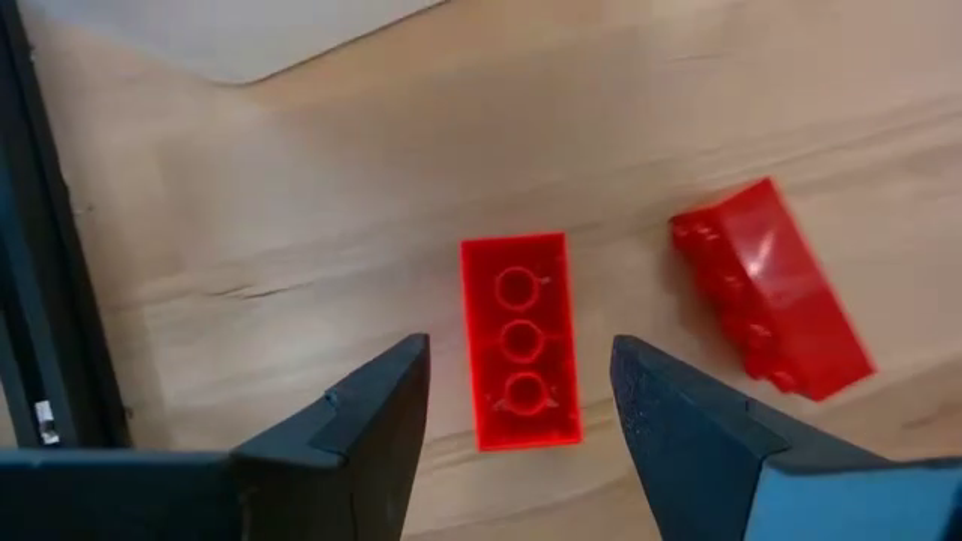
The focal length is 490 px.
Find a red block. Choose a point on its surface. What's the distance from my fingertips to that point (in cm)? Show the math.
Where the fingertips would meet: at (529, 360), depth ≈ 11.0 cm
Red block: at (737, 238), depth ≈ 13.6 cm
Forward = object depth − fingertip depth = 13.6 − 11.0 = 2.6 cm
Right of the fingertips ≈ 6.1 cm
Down from the fingertips ≈ -2.9 cm
Total distance = √(forward² + right² + down²) = √(2.6² + 6.1² + (-2.9)²) = 7.2 cm
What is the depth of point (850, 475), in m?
0.047
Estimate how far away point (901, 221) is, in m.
0.167
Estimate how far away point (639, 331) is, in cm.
17.2
